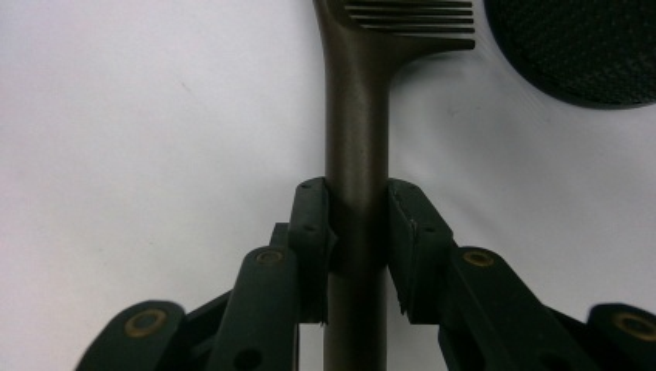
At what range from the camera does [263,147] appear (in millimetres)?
116

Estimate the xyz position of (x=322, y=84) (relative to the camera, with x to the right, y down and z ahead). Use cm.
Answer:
(-0.2, -3.4, 11.4)

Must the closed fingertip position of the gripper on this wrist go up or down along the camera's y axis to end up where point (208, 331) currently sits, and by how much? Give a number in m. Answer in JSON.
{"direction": "down", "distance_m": 0.019}

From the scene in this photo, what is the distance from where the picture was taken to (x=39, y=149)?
122mm

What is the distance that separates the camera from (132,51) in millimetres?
117

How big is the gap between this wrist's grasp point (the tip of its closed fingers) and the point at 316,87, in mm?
42

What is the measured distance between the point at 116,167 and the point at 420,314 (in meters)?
0.112

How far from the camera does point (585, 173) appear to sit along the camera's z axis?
4.34 inches

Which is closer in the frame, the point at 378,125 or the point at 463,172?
the point at 378,125

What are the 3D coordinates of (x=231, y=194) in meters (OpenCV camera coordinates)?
(-0.034, 0.003, 0.118)

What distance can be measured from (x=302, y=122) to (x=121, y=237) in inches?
3.08

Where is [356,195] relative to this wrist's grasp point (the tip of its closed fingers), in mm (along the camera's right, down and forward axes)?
(-2, -4, -32)

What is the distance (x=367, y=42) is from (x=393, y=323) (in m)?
0.092

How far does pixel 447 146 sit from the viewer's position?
0.112 meters

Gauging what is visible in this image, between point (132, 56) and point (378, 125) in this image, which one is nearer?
point (378, 125)

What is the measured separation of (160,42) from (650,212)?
0.572ft

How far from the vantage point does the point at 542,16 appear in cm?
8.8

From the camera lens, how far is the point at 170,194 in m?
0.120

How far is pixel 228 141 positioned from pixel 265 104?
0.018 m

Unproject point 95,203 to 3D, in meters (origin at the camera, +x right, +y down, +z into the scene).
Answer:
(-0.085, 0.007, 0.122)

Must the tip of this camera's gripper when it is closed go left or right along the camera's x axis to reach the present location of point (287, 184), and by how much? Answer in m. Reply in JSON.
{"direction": "left", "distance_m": 0.023}

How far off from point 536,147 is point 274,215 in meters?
0.091

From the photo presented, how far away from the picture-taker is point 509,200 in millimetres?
112

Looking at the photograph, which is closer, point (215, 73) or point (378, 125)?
point (378, 125)

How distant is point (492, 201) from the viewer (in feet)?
0.370
